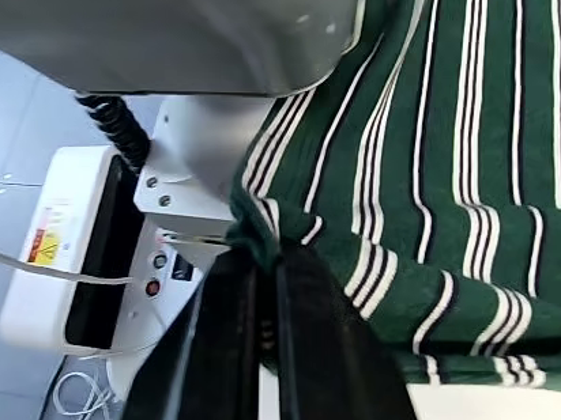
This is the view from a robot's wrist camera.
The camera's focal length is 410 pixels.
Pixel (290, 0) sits 5 in from the camera.
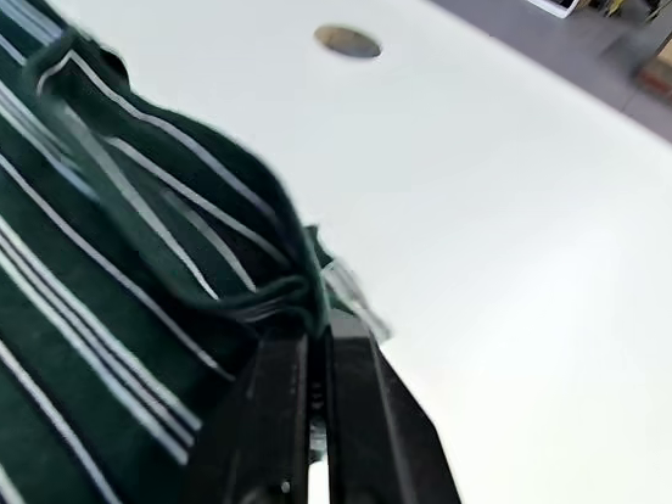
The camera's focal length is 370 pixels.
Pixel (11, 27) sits 9 in from the camera.
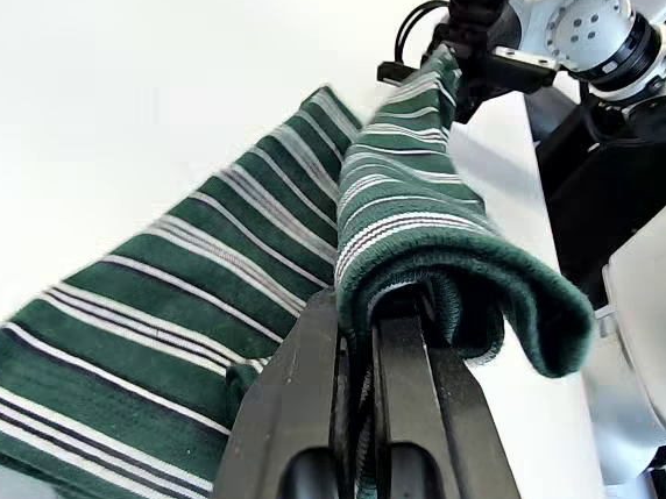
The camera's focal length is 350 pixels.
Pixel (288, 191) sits 9 in from the camera.
